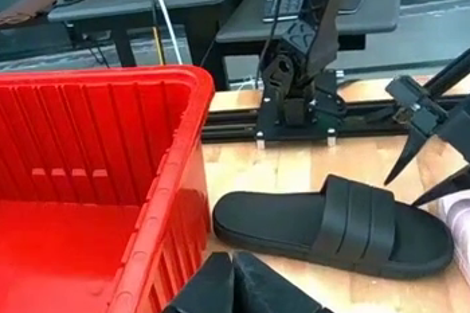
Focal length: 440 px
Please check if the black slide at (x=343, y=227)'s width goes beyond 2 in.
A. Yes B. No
A
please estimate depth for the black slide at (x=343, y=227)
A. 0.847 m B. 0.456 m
B
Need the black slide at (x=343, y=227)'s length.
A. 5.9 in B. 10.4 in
B
